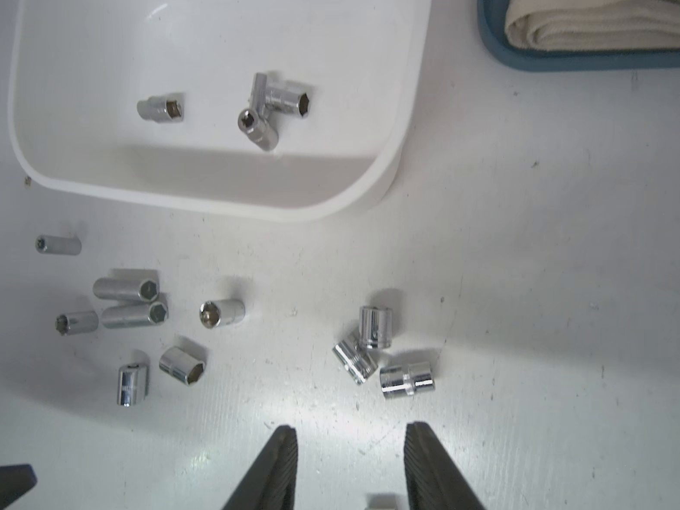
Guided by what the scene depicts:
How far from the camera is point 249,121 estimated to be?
0.18 meters

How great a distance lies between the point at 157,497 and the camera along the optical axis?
20.3 centimetres

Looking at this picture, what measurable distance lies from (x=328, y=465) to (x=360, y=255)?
0.405ft

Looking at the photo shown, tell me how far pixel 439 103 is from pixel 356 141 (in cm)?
5.1

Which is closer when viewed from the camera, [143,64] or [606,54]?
[606,54]

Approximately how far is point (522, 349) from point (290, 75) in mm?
209

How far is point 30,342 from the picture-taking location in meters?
0.24

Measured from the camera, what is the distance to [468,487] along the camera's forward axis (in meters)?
0.07

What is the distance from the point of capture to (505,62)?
0.17 metres

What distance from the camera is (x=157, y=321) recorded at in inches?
7.90

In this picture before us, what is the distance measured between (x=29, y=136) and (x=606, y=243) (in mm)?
332

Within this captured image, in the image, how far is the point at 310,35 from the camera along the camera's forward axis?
19.5cm

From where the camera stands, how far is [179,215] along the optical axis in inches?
8.26

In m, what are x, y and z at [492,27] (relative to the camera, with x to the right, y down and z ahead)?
(0.082, -0.116, 0.167)

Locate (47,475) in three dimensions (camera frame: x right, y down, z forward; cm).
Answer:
(-25.0, 17.6, 22.8)

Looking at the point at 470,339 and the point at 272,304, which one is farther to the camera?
the point at 272,304

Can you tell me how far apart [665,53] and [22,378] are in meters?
0.48

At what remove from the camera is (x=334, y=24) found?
7.55 inches

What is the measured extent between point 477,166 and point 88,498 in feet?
1.20

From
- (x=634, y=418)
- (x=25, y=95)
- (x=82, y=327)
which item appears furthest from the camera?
(x=82, y=327)

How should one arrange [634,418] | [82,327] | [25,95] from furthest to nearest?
1. [82,327]
2. [25,95]
3. [634,418]

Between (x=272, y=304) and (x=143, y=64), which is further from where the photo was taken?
(x=143, y=64)

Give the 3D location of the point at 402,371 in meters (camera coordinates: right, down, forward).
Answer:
(0.034, 0.060, 0.161)
